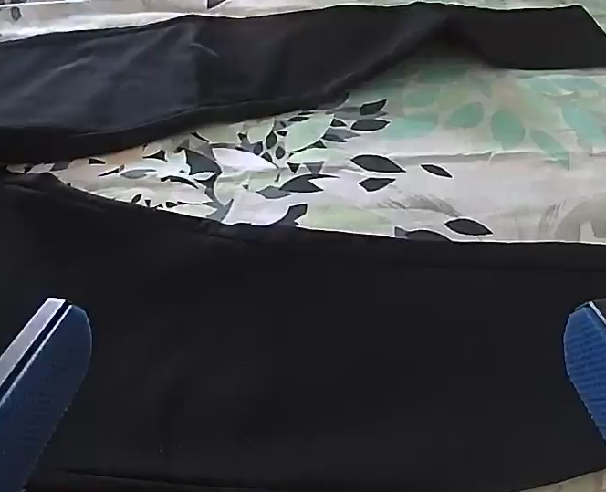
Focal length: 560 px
farther target (the spot at (202,330), the spot at (137,448)) - the spot at (202,330)
closer: the spot at (73,47) or the spot at (566,183) - the spot at (566,183)
camera range to the spot at (590,246) - 35.2 centimetres
farther target (the spot at (565,315), the spot at (237,145)) - the spot at (237,145)
point-to-point distance the spot at (137,448)–the spot at (237,145) - 25.7 centimetres
Euclidean distance the spot at (202,330) to the spot at (566,183) - 29.1 centimetres
distance from the spot at (73,47) to the spot at (590,246) - 52.2 centimetres
